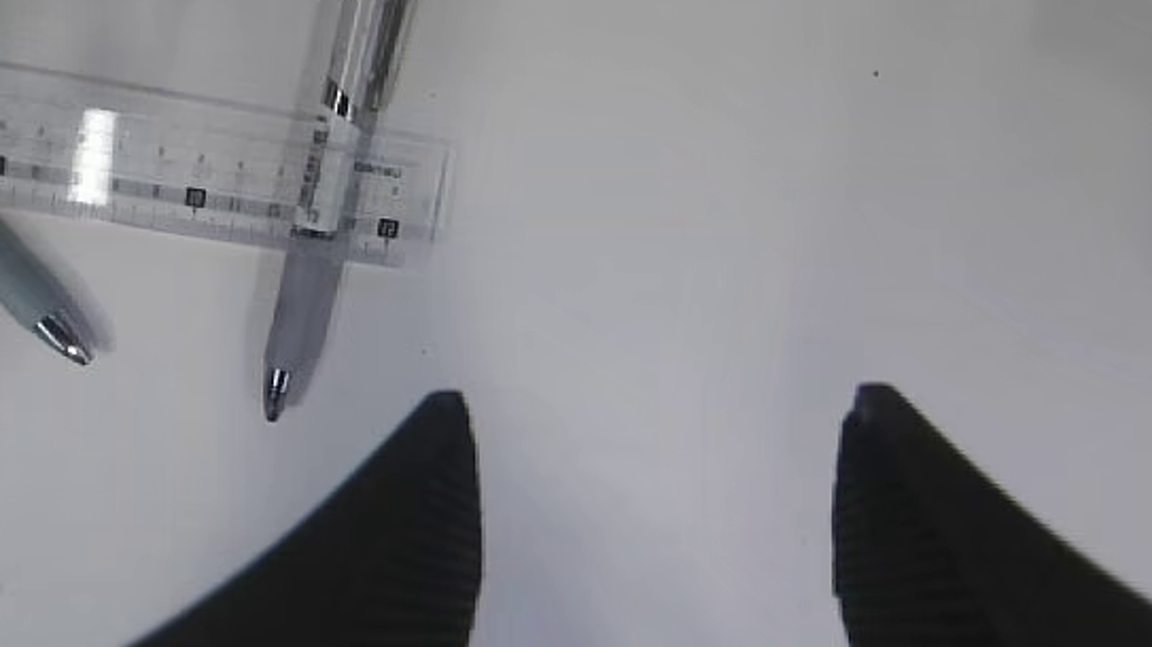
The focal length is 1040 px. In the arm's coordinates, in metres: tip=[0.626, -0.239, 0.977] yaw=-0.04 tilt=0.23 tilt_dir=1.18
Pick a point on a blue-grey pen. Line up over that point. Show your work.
Blue-grey pen: pixel (374, 7)
Spot straight below the gripper: (591, 156)
Error right in the image ≈ -0.058 m
Error up in the image ≈ 0.043 m
Image right, in the arm's axes = (cos(yaw), sin(yaw)) = (cos(-0.04), sin(-0.04)) = (0.999, -0.040)
Image up, in the arm's axes = (-sin(yaw), cos(yaw)) = (0.040, 0.999)
Move = error right × image right + error up × image up = -0.058 × (0.999, -0.040) + 0.043 × (0.040, 0.999) = (-0.056, 0.045) m
Goal = tip + move = (0.626, -0.239) + (-0.056, 0.045) = (0.570, -0.194) m
Length of the move = √((-0.056)² + 0.045²) = 0.072 m
Lined up already (within 0.02 m)? 0.072 ≥ 0.02, so no
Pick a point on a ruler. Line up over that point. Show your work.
Ruler: pixel (158, 160)
Spot straight below the gripper: (591, 156)
Error right in the image ≈ -0.114 m
Error up in the image ≈ 0.003 m
Image right, in the arm's axes = (cos(yaw), sin(yaw)) = (cos(-0.04), sin(-0.04)) = (0.999, -0.040)
Image up, in the arm's axes = (-sin(yaw), cos(yaw)) = (0.040, 0.999)
Move = error right × image right + error up × image up = -0.114 × (0.999, -0.040) + 0.003 × (0.040, 0.999) = (-0.114, 0.008) m
Goal = tip + move = (0.626, -0.239) + (-0.114, 0.008) = (0.512, -0.231) m
Length of the move = √((-0.114)² + 0.008²) = 0.114 m
Lined up already (within 0.02 m)? 0.114 ≥ 0.02, so no
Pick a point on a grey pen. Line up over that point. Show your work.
Grey pen: pixel (15, 276)
Spot straight below the gripper: (591, 156)
Error right in the image ≈ -0.153 m
Error up in the image ≈ -0.027 m
Image right, in the arm's axes = (cos(yaw), sin(yaw)) = (cos(-0.04), sin(-0.04)) = (0.999, -0.040)
Image up, in the arm's axes = (-sin(yaw), cos(yaw)) = (0.040, 0.999)
Move = error right × image right + error up × image up = -0.153 × (0.999, -0.040) + (-0.027) × (0.040, 0.999) = (-0.154, -0.021) m
Goal = tip + move = (0.626, -0.239) + (-0.154, -0.021) = (0.472, -0.260) m
Length of the move = √((-0.154)² + (-0.021)²) = 0.155 m
Lined up already (within 0.02 m)? 0.155 ≥ 0.02, so no
